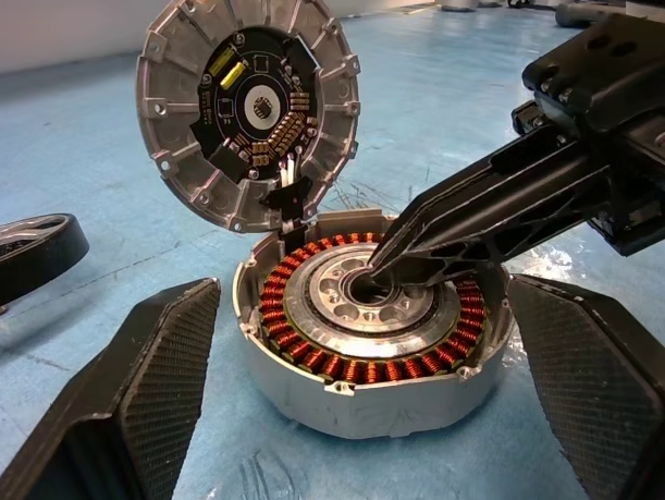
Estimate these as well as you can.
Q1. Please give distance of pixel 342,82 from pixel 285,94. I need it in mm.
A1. 25 mm

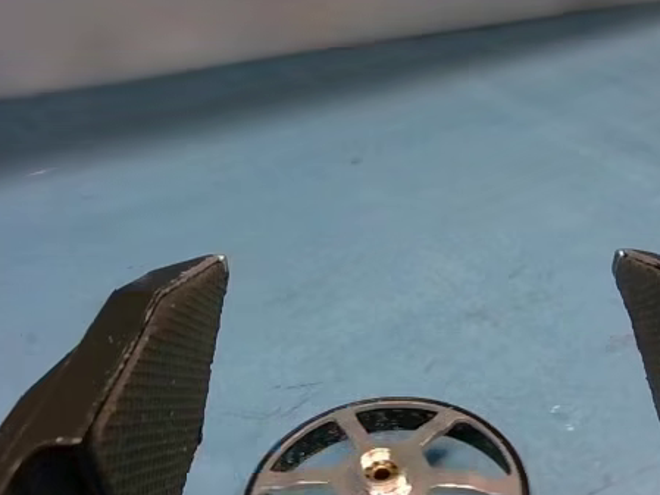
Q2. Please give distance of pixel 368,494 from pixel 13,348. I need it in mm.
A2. 182 mm

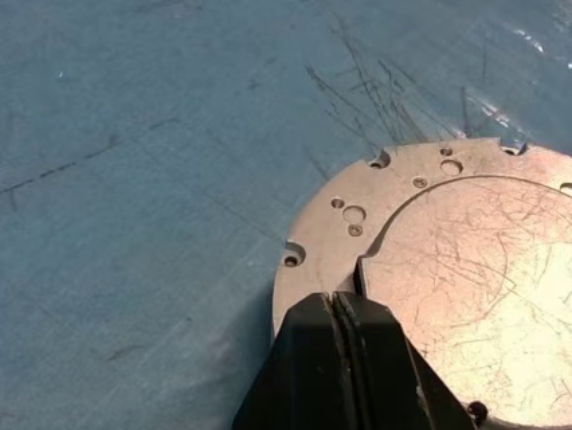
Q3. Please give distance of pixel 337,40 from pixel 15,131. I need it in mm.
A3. 134 mm

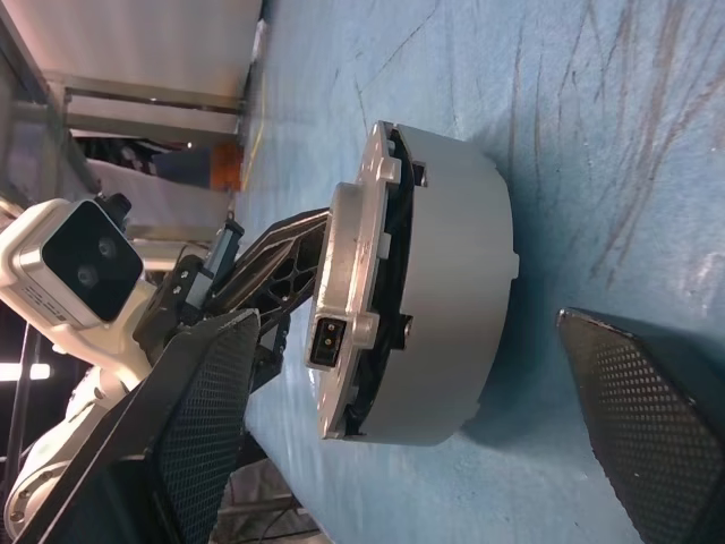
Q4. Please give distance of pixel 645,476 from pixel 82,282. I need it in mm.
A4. 189 mm

